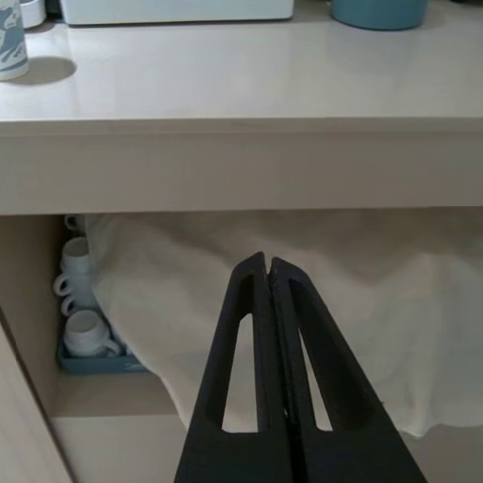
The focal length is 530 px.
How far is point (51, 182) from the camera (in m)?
0.51
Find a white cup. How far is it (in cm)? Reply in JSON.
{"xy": [88, 335], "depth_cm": 83.3}
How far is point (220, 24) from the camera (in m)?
0.65
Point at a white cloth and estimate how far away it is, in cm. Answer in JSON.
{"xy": [424, 274], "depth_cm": 76.8}
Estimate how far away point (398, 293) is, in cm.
77.7
